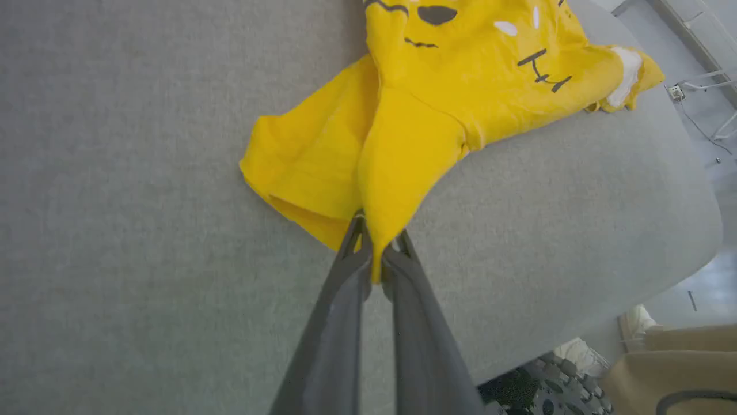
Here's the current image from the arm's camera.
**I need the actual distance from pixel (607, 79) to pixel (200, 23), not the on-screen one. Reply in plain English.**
Around 34.0 cm, point to point.

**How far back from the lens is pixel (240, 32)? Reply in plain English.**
Close to 16.2 cm.

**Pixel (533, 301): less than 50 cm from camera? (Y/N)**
Y

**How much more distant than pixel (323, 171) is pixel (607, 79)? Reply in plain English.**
By about 12.5 cm.

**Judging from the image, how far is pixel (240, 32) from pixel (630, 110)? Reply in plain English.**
My estimate is 44.8 cm.

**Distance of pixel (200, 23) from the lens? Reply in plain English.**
Looks like 15.4 cm.

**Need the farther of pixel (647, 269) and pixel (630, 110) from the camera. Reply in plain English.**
It would be pixel (630, 110).

